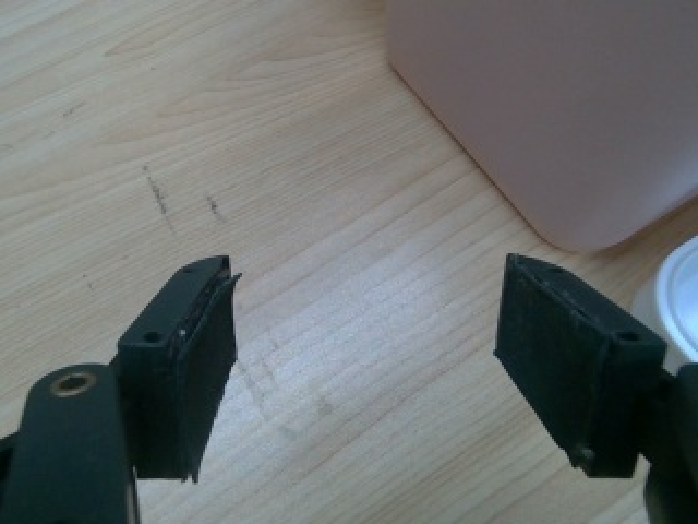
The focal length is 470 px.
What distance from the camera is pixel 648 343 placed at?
7.0cm

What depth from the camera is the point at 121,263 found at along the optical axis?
199 millimetres

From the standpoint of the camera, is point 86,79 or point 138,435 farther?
point 86,79

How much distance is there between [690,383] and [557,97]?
11.4 centimetres

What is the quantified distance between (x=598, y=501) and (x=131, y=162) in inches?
9.23

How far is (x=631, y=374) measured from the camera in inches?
2.83

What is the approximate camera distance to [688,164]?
14.1 cm

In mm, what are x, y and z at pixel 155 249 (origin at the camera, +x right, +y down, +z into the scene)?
(-85, -5, 201)

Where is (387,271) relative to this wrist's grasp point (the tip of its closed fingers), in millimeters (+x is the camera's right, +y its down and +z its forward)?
(13, -2, 85)

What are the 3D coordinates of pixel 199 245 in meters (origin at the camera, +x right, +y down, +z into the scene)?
(-0.065, -0.007, 0.202)

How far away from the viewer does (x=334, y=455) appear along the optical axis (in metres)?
0.17

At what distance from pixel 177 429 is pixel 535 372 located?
66mm

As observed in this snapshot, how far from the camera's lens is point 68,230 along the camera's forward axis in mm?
204

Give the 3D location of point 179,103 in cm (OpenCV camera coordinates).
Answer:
(-8.5, -8.0, 23.1)

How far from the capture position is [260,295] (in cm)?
19.4

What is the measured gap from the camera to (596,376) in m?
0.07

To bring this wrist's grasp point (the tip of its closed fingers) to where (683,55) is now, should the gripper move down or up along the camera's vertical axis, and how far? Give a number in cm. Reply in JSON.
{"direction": "up", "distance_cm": 5.6}

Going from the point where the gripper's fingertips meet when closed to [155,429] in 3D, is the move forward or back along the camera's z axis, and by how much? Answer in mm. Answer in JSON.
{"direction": "back", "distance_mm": 44}

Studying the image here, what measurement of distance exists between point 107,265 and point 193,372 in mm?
149

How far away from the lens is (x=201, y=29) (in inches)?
9.86

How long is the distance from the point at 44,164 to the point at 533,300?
0.23 meters

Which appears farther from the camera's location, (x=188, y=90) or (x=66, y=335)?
(x=188, y=90)

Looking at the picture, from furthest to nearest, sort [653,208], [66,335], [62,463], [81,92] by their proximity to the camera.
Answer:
1. [81,92]
2. [66,335]
3. [653,208]
4. [62,463]

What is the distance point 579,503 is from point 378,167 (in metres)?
0.15

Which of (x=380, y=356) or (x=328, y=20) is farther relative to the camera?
(x=328, y=20)

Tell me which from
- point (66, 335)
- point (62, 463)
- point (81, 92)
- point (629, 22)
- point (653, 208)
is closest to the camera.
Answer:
point (62, 463)

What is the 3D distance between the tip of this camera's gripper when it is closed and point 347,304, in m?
0.08
